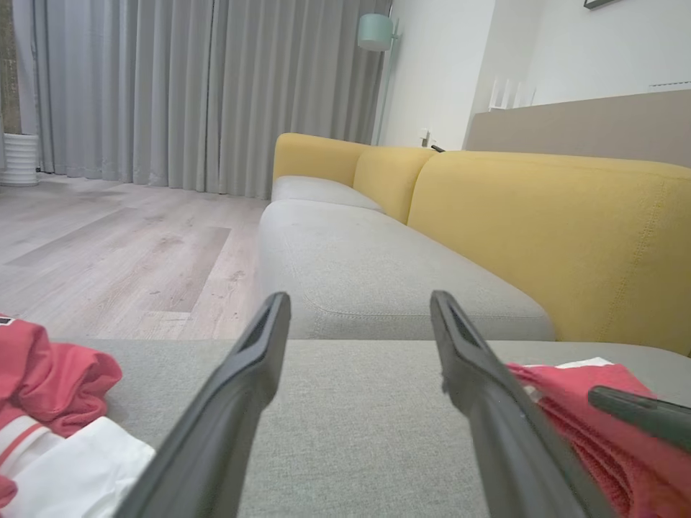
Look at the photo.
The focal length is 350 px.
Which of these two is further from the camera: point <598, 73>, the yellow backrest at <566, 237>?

point <598, 73>

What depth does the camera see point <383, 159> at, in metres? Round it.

Approximately 2.15 m.

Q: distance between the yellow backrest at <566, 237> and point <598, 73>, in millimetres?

I get 1070 mm.

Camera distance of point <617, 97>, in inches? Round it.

40 in.

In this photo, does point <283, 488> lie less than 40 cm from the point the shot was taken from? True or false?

True.

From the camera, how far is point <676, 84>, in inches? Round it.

It's about 42 in away.

